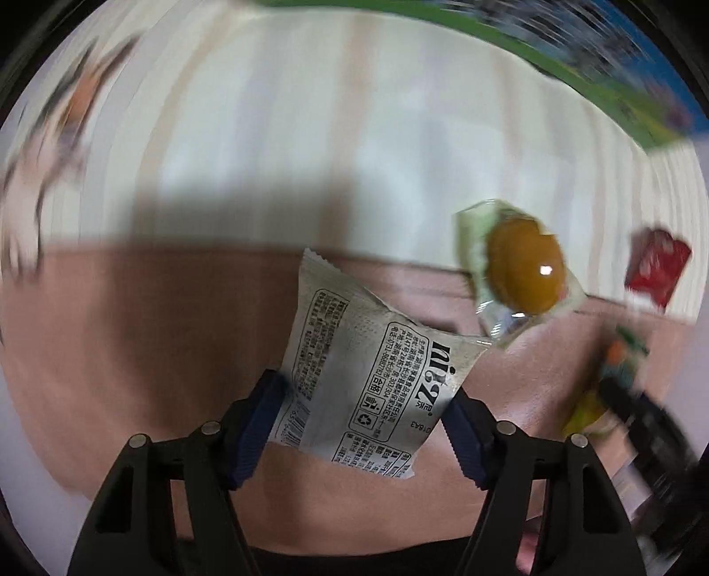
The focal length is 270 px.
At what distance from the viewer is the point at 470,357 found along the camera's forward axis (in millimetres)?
96

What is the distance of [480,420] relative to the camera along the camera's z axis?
78 mm

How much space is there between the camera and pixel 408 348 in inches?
3.84

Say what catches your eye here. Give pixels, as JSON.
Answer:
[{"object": "silver snack packet", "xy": [354, 354]}, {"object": "red packet", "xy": [656, 265]}, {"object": "clear wrapper", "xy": [523, 265]}, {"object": "pink mat", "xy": [132, 332]}, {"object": "cream striped cloth", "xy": [309, 110]}]

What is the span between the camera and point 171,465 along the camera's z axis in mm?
58

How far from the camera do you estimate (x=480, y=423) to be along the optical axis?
0.251 feet
